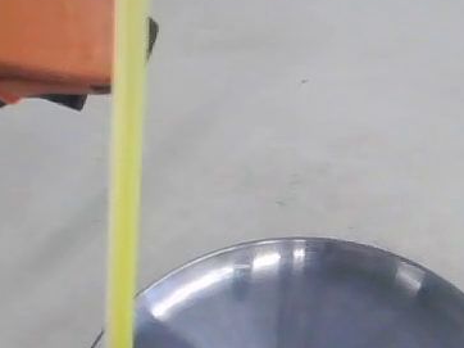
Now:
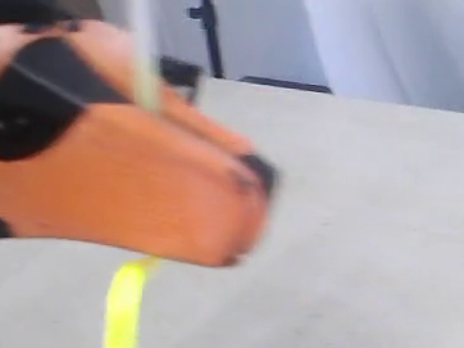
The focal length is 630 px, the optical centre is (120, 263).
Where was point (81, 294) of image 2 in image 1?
[44, 175]
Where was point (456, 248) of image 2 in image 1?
[452, 101]
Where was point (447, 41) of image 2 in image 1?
out of view
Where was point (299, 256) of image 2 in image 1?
[280, 119]
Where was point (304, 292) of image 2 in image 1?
[286, 158]
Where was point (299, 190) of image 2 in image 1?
[279, 47]
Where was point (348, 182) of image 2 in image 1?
[332, 36]
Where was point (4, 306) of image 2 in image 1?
out of view
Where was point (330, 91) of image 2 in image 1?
out of view
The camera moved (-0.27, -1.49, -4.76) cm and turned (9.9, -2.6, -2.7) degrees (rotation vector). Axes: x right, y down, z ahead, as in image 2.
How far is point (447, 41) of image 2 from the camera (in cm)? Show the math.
Same point in image 1: out of view, so can't triangulate
Estimated depth ~ 85.2 cm
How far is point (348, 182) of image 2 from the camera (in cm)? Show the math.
Same point in image 1: (332, 36)
Lens distortion: small
Without the rotation = (332, 36) rotated by (-9.9, 2.6, 2.7) degrees = (362, 161)
Parallax in y = 161 - 182 = -21 px
Pixels from centre = 161 - 263 = -102 px
Depth = (focal length * move down - pixels from centre * move ahead) / parallax = (630 * (-1.49) - (-102) * (-4.76)) / (-21) = (-938.7 - 485.52) / (-21) = -1424.22 / (-21) = 67.8 cm
